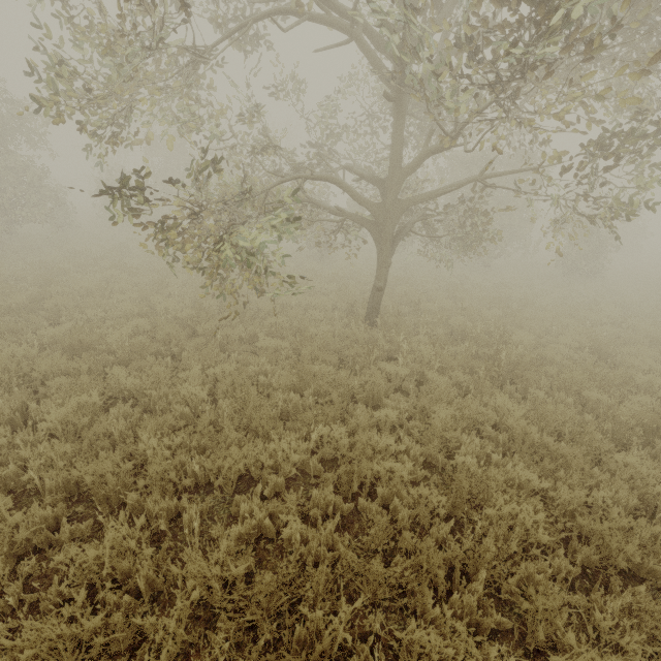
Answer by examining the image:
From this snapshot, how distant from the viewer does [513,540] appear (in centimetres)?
356

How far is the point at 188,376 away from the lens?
21.3 ft

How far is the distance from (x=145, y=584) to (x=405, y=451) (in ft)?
11.9

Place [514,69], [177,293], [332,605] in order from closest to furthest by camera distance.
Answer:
[332,605] < [514,69] < [177,293]

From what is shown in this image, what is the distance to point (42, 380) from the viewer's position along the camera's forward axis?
634cm

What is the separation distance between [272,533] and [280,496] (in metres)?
0.59

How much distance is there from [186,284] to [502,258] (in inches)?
838

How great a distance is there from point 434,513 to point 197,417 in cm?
400

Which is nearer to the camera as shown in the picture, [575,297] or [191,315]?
[191,315]

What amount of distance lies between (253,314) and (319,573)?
299 inches

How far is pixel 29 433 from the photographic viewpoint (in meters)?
4.74

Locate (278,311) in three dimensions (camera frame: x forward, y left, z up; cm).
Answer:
(1003, 158, 58)

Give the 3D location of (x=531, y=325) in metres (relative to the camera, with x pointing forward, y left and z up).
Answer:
(10.65, -6.47, 0.15)

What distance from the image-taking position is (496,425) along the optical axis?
6.16m

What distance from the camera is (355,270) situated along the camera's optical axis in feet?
51.7

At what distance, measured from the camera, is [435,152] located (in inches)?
287

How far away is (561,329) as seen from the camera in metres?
10.2

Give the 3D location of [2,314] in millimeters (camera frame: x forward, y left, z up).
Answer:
(8133, 8069, 394)

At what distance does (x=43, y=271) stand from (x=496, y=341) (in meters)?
16.0

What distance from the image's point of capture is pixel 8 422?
5031 millimetres

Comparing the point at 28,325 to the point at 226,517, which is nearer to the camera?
the point at 226,517

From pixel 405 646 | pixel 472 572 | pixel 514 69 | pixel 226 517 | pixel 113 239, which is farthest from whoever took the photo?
pixel 113 239

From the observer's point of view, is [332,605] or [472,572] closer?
[332,605]
